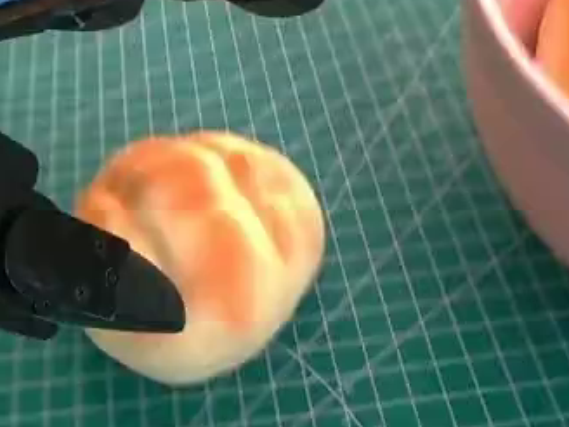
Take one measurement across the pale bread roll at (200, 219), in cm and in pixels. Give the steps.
Actual size ≈ 6.7 cm
Edges: (193, 134), (214, 375)
Apparent size = √((214 - 193)² + (375 - 134)²) = 242 px
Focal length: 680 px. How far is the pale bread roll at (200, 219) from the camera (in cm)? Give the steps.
Depth = focal length · actual size / apparent size = 680 · 6.7 / 242 = 18.8 cm
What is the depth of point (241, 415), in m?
0.192
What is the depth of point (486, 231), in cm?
22.0
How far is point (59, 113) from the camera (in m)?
0.267
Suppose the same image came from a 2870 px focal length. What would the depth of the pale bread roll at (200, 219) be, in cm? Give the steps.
Depth = focal length · actual size / apparent size = 2870 · 6.7 / 242 = 79.5 cm
